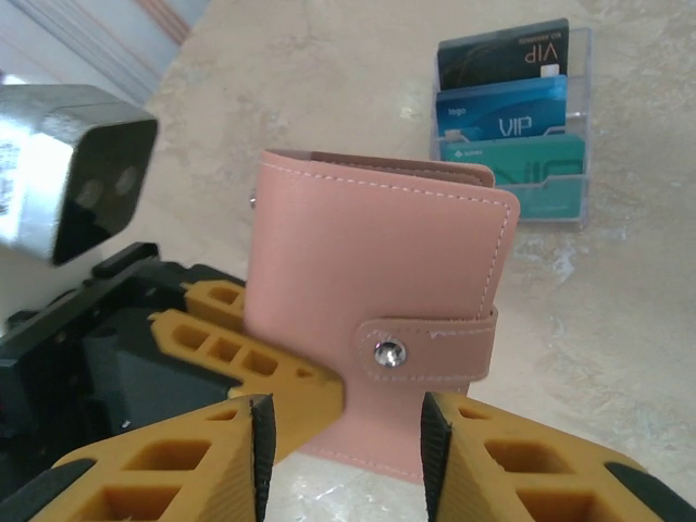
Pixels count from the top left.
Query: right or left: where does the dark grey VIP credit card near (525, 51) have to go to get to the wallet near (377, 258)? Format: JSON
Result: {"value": "left"}
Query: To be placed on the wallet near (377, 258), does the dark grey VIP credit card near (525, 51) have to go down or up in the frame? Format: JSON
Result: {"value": "down"}
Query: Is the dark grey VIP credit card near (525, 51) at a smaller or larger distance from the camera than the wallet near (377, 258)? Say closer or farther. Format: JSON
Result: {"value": "farther"}
